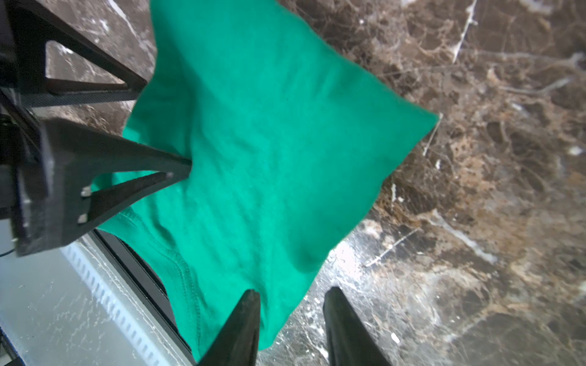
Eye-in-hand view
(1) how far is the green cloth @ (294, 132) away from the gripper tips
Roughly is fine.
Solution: I estimate 8 cm.
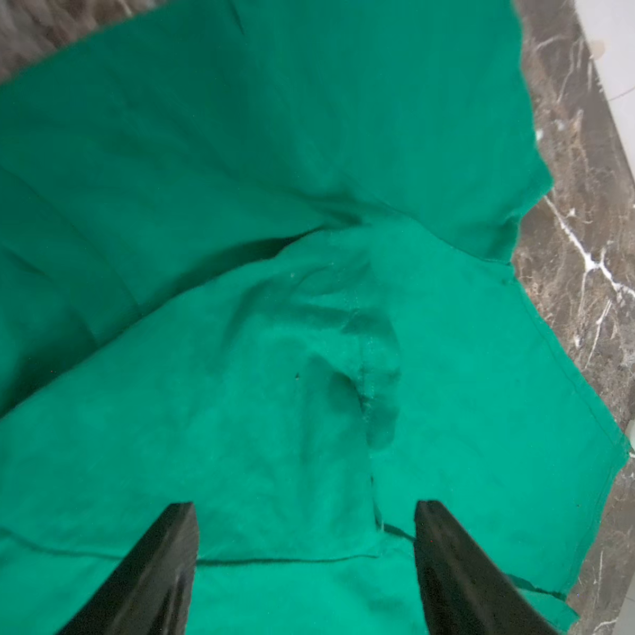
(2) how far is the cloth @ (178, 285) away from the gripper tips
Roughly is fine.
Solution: I estimate 9 cm.
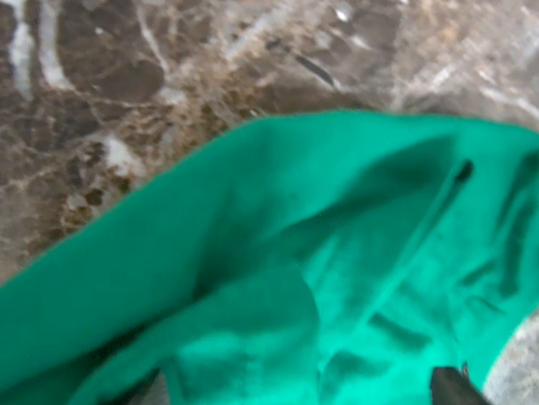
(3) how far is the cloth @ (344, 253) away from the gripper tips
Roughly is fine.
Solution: I estimate 4 cm.
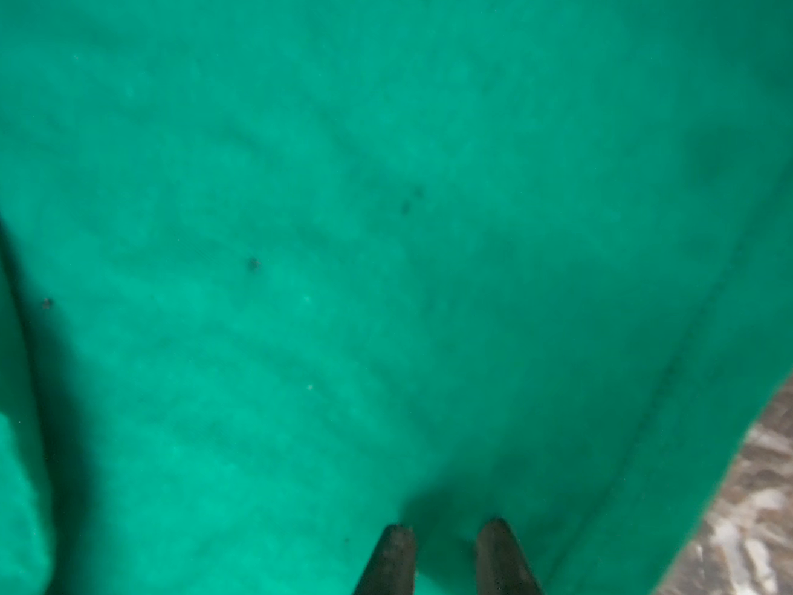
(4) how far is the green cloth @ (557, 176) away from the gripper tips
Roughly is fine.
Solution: I estimate 8 cm.
